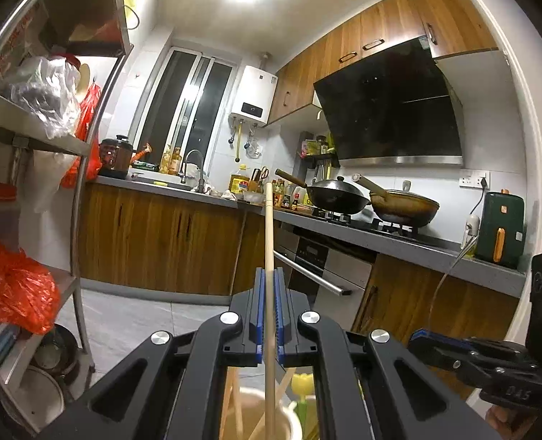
Operator: Depth of the oven at pixel (328, 270) from the viewer (m)?
Robot: 0.727 m
Operator: Next: the point at (95, 249) or the white ceramic holder at pixel (253, 411), which is closer to the camera?
Robot: The white ceramic holder at pixel (253, 411)
Operator: how far apart the white ceramic holder at pixel (253, 411) and the point at (280, 303)
[m]
Robot: 0.130 m
Operator: How far back from the lens is the point at (108, 64) (m)?
Robot: 0.902 m
Operator: How far does the camera sit from the point at (291, 231) (m)?
Robot: 0.983 m
Operator: Please tell me the depth of the point at (305, 164) as seen from the camera. [m]
Robot: 1.817 m
Operator: Of the point at (242, 45) and the point at (280, 303), which sits deeper in the scene?
Robot: The point at (242, 45)
Operator: How much distance lies between the oven at pixel (328, 270) and the point at (108, 64), point to point (m)?
Robot: 1.796 m
